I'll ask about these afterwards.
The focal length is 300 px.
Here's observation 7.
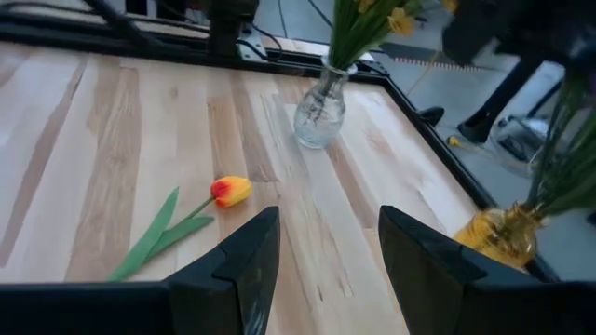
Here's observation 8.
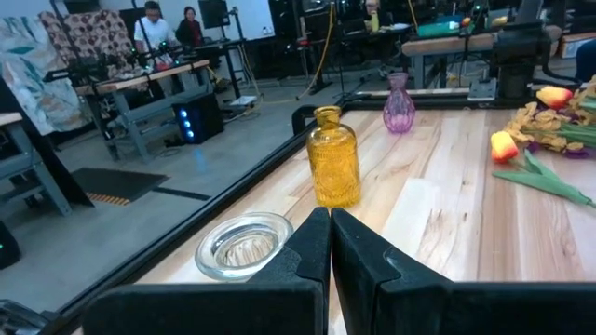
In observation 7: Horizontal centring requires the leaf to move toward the right.
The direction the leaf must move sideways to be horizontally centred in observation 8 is left.
